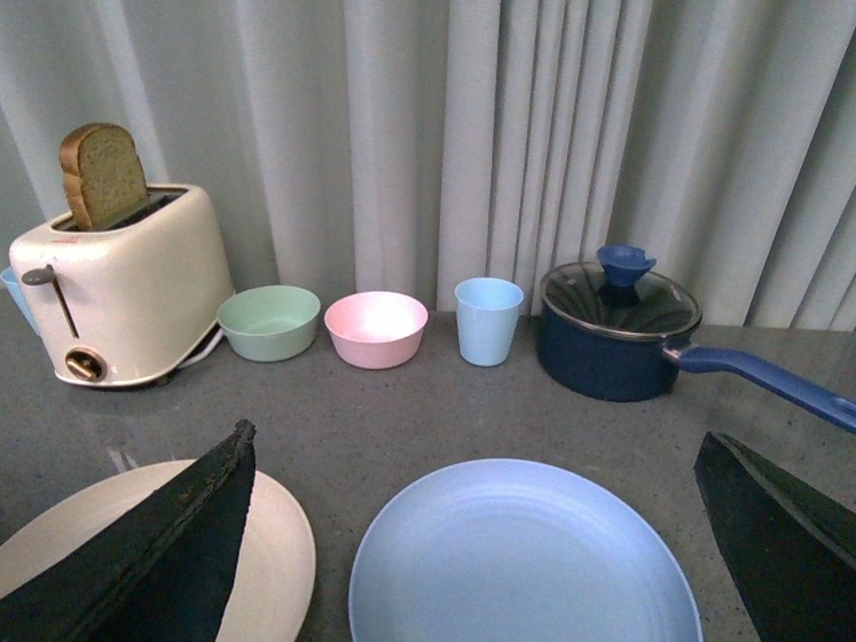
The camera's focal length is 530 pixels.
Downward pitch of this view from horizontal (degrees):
31°
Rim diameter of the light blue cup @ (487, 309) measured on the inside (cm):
7.1 centimetres
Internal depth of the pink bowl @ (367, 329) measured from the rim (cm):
3.8 centimetres
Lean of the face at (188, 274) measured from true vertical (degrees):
4°
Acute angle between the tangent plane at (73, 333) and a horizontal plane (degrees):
87°
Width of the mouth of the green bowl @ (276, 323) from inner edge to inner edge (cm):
11.0 centimetres
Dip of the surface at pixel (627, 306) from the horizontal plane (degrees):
2°
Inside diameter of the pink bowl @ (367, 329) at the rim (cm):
10.8 centimetres
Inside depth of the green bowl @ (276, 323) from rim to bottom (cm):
3.5 centimetres
